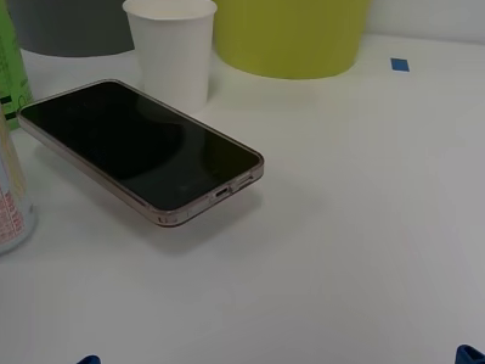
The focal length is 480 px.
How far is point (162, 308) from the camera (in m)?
0.24
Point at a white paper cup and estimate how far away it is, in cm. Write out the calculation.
Pixel: (171, 43)
Edges: (136, 48), (209, 55)
Size in pixels = √((209 − 136)² + (55 − 48)²) = 73 px
True size ≈ 5.8 cm
Depth = focal length × true size / size in pixels = 480 × 5.8 / 73 = 38.1 cm
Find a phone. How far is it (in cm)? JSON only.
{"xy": [168, 167], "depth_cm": 27.2}
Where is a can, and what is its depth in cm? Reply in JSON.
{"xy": [12, 216], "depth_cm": 25.2}
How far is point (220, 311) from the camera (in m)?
0.24
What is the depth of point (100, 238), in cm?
27.8
